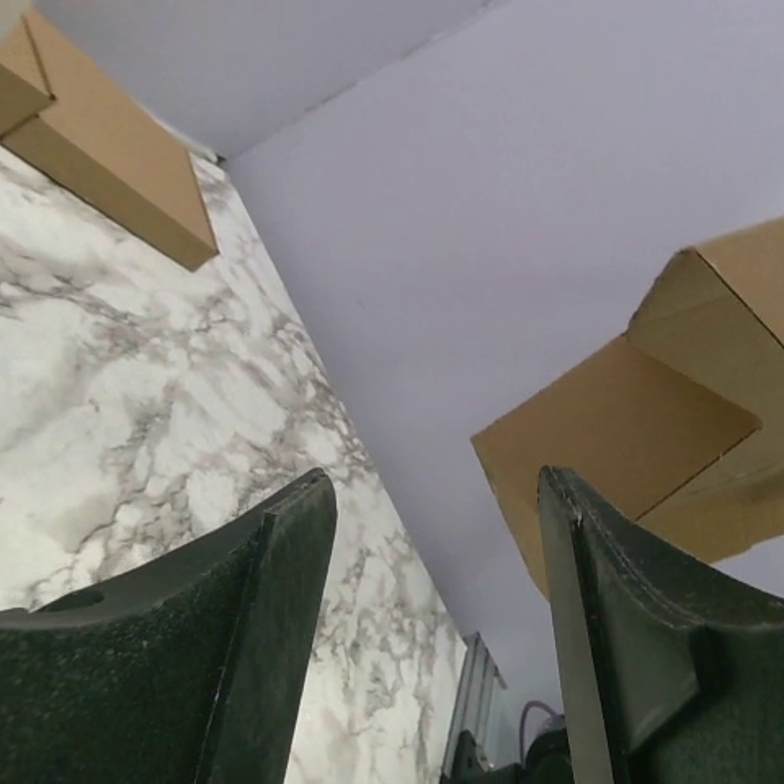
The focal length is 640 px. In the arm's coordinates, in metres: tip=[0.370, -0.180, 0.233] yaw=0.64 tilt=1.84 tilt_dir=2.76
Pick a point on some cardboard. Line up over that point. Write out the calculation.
Cardboard: at (5, 90)
Going straight down, the gripper lands: left of the picture
Gap right in the picture ~ -0.248 m (as if seen from straight overhead; perspective puts the point's pixel right of the landing spot)
Gap up in the picture ~ 0.287 m
Picture right, in the arm's axes = (cos(yaw), sin(yaw)) = (cos(0.64), sin(0.64)) = (0.802, 0.597)
Picture up, in the arm's axes = (-sin(yaw), cos(yaw)) = (-0.597, 0.802)
Move = gap right * picture right + gap up * picture up = -0.248 * (0.802, 0.597) + 0.287 * (-0.597, 0.802) = (-0.370, 0.082) m
New position = tip + move = (0.370, -0.180) + (-0.370, 0.082) = (0.000, -0.098) m
Distance to move = sqrt((-0.370)**2 + 0.082**2) = 0.379 m
Lined up already (within 0.02 m)? 0.379 >= 0.02, so no
